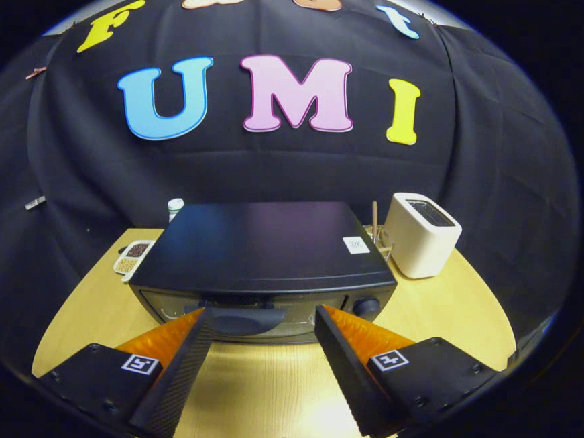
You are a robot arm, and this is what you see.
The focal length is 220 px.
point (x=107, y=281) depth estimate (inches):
15
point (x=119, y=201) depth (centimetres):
66
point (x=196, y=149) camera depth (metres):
0.65
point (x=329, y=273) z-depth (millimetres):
232
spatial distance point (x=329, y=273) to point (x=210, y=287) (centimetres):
13
